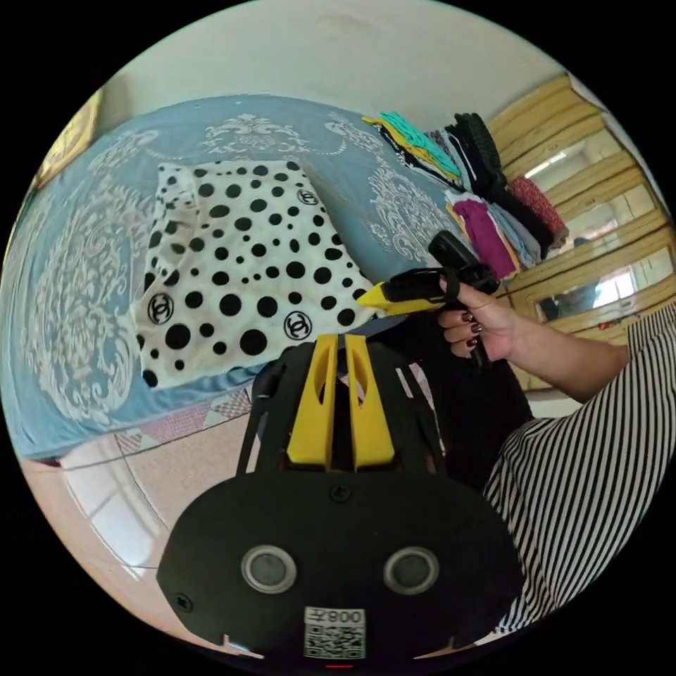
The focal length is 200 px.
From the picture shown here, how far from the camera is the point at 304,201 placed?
1.073ft

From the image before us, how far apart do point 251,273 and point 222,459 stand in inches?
37.88

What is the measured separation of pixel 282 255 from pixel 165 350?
0.24m

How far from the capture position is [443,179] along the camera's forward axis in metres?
0.79

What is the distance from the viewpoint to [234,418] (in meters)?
0.86

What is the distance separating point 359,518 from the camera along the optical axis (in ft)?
0.14

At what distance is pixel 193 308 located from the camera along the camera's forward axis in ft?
0.78

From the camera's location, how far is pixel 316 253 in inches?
13.40

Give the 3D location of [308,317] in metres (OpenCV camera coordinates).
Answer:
(-0.053, -0.046, 0.315)

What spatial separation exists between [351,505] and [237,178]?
0.48m

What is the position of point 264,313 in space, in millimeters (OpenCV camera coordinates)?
(-116, -48, 287)

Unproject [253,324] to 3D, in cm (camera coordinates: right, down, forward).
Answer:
(-13.0, -3.1, 27.8)

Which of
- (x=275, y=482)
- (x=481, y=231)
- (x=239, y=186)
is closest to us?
(x=275, y=482)

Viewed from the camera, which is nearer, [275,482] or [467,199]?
[275,482]

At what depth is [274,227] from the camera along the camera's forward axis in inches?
12.20

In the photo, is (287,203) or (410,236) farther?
(410,236)

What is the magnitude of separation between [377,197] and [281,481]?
68.7 centimetres

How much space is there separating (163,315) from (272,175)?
0.34m

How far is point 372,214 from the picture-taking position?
1.566ft

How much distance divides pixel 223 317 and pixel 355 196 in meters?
0.48

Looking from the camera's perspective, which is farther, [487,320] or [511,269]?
[511,269]

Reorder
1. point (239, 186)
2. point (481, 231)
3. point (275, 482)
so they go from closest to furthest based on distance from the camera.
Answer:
point (275, 482) < point (239, 186) < point (481, 231)

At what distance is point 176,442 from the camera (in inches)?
27.51
